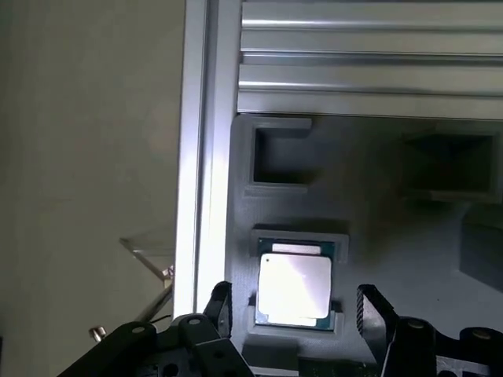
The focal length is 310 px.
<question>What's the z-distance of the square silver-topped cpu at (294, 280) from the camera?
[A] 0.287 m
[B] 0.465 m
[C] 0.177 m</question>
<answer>[C] 0.177 m</answer>
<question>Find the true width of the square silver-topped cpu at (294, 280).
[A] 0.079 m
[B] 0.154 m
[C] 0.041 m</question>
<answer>[C] 0.041 m</answer>
